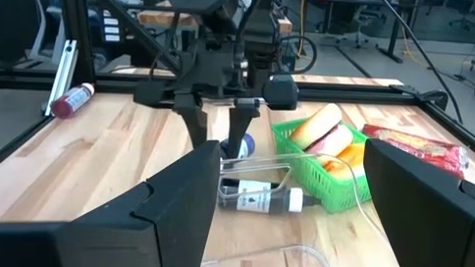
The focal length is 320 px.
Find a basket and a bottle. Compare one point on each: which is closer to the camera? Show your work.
Basket: at (333, 189), depth ≈ 37.1 cm
Bottle: at (65, 106), depth ≈ 54.0 cm
Comparison: 37.1 < 54.0
Closer: basket
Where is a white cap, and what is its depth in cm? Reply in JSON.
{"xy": [295, 201], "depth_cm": 36.5}
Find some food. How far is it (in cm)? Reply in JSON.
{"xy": [440, 153], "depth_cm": 50.1}
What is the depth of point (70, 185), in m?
0.395
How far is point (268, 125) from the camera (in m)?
0.587
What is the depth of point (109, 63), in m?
0.774
